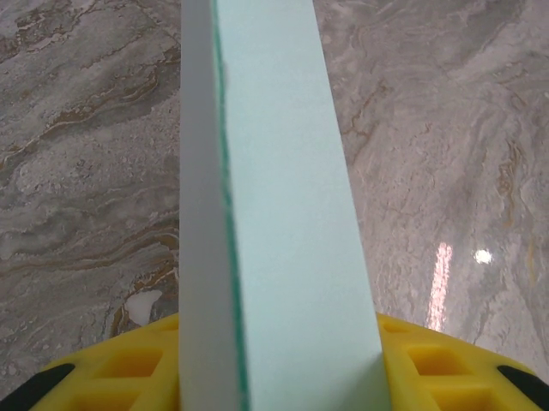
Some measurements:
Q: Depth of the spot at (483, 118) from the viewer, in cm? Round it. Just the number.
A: 27
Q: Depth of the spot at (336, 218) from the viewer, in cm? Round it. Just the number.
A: 8
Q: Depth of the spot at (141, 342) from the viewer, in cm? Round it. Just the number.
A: 7
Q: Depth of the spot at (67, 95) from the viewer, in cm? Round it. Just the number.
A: 25
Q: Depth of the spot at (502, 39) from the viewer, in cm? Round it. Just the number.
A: 31
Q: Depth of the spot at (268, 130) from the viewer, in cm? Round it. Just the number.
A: 8
